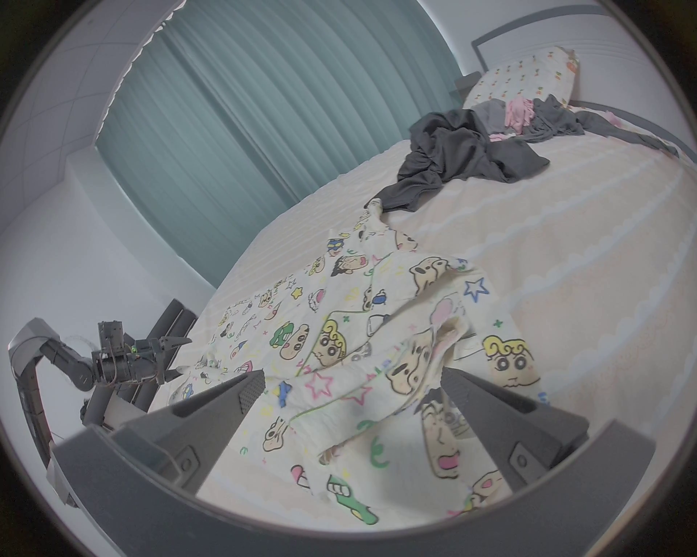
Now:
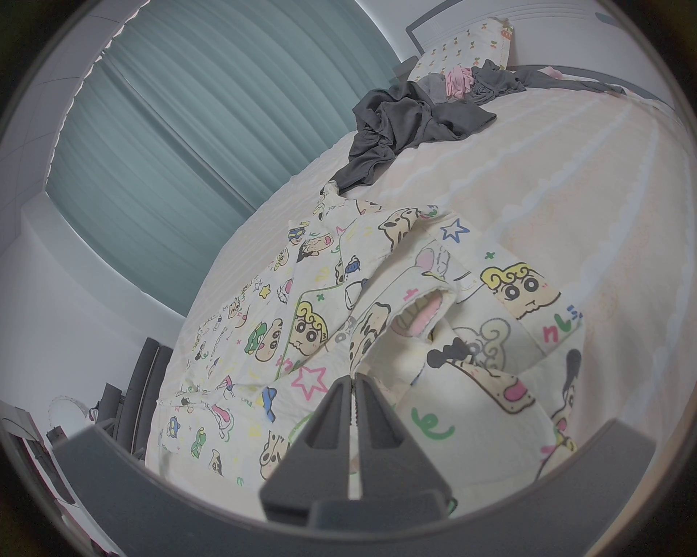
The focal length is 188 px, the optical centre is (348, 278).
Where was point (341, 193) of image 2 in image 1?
[383, 214]
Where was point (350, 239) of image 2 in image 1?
[383, 272]
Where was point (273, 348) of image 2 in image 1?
[297, 350]
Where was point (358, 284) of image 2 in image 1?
[381, 317]
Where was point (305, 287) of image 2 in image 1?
[335, 304]
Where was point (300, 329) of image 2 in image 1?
[323, 343]
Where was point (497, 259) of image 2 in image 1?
[502, 329]
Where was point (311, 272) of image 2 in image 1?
[342, 290]
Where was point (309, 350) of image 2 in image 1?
[327, 362]
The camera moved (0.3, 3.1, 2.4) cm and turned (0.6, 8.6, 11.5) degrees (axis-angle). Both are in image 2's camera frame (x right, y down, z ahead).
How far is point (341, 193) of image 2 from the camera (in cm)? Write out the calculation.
In image 1: (383, 214)
Lens distortion: small
With the camera's turn undone = (383, 214) rotated by (-0.6, -8.6, -11.5) degrees = (342, 214)
Disparity in y = 214 - 193 = 21 px
Pixels from centre = 214 - 278 = -64 px
Depth = (focal length * move down - pixels from centre * move ahead) / disparity = (188 * 3.1 - (-64) * 2.4) / 21 = (582.8 - (-153.6)) / 21 = 736.4 / 21 = 35.1 cm
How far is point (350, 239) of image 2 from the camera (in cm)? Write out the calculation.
In image 1: (383, 272)
Lens distortion: small
With the camera's turn undone = (383, 272) rotated by (-0.6, -8.6, -11.5) degrees = (353, 270)
Disparity in y = 270 - 239 = 31 px
Pixels from centre = 270 - 278 = -8 px
Depth = (focal length * move down - pixels from centre * move ahead) / disparity = (188 * 3.1 - (-8) * 2.4) / 31 = (582.8 - (-19.2)) / 31 = 602 / 31 = 19.4 cm
